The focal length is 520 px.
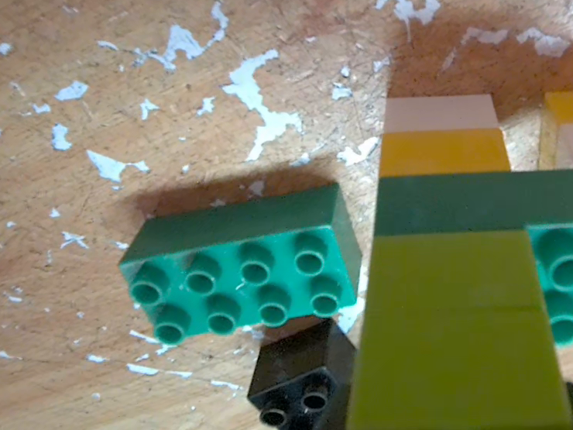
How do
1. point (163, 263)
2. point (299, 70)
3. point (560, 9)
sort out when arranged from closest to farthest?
point (560, 9) < point (299, 70) < point (163, 263)

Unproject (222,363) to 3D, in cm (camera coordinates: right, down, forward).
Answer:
(-2.0, 5.1, 22.8)

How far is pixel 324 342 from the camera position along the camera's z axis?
201 mm

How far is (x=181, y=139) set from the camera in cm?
17.2

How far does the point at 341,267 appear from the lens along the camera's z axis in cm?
16.5

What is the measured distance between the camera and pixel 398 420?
0.076m

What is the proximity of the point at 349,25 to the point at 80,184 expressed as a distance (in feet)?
0.320

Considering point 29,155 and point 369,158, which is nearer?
point 369,158

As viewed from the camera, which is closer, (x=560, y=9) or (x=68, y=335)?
(x=560, y=9)

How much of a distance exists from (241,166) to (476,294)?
100 mm

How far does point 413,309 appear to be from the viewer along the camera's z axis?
3.52 inches

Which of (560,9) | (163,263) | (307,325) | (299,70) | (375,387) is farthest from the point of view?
(307,325)

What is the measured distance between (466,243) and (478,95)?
0.205ft

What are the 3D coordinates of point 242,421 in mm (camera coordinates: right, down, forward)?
(-14, 77, 249)

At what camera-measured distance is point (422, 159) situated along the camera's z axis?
0.407 ft

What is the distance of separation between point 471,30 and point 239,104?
0.070m

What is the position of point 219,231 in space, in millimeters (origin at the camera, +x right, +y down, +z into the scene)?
(-18, 3, 172)

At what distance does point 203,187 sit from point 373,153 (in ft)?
0.179

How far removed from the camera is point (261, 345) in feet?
0.722

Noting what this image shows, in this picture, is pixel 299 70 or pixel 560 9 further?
pixel 299 70

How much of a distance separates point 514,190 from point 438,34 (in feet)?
0.168

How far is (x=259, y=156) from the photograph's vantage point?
17.0 centimetres

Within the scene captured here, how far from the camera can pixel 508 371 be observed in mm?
76
